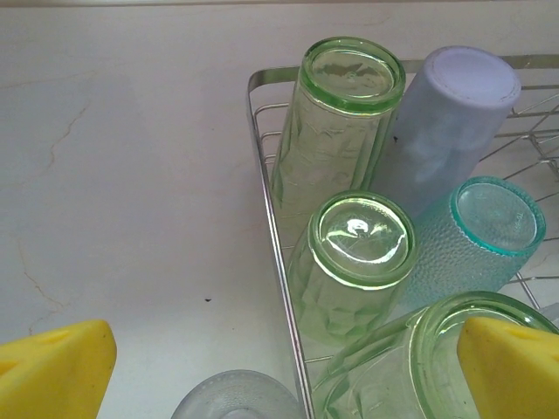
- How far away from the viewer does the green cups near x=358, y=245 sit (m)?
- Around 0.189 m.
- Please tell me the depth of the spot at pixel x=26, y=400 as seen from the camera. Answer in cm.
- 6.4 cm or so.
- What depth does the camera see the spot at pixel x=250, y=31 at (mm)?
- 492 mm, roughly.
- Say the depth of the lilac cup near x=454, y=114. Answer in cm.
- Around 20.8 cm.
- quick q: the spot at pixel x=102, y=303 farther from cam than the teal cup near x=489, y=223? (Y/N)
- Y.
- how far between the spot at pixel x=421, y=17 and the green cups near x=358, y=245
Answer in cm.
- I'd say 52.8 cm.
